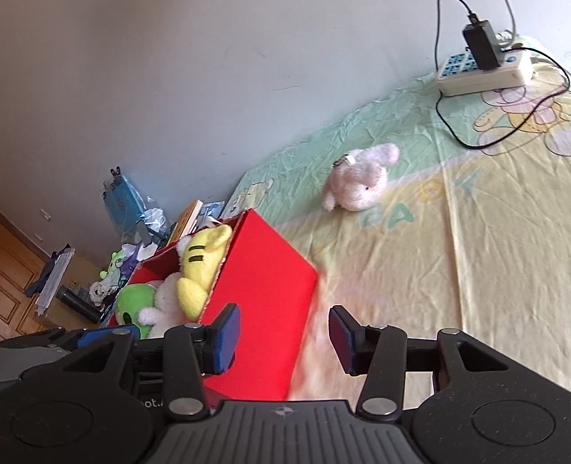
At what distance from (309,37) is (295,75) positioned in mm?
97

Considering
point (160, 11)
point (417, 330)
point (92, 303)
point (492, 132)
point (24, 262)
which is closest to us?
point (417, 330)

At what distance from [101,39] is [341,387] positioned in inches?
36.45

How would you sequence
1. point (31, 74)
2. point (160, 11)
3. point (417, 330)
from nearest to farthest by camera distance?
1. point (417, 330)
2. point (160, 11)
3. point (31, 74)

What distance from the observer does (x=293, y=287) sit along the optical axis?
0.37m

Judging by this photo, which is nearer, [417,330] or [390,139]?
[417,330]

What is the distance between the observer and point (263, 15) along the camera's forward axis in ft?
1.82

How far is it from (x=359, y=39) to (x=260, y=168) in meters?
0.41

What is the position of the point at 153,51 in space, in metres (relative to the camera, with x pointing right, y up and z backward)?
(-0.323, 0.439, -0.671)

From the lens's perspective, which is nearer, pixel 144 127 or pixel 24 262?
pixel 144 127

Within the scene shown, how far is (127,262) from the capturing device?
1071mm

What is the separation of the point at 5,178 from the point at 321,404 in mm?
2235

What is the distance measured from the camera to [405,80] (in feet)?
1.90

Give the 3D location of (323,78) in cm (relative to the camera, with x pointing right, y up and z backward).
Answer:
(7.8, 32.1, -63.6)

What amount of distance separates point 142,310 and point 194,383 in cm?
34.6

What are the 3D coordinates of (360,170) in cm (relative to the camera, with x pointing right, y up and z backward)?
(8.5, 6.9, -36.3)

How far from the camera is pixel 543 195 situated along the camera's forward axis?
24.5 cm

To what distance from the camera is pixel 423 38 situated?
0.50 meters

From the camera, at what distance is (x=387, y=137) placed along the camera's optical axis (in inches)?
20.09

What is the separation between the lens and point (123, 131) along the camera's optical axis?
913 millimetres

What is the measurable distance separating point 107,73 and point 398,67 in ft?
2.47

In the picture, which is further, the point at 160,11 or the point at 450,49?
the point at 160,11

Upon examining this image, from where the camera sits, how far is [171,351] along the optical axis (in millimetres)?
81
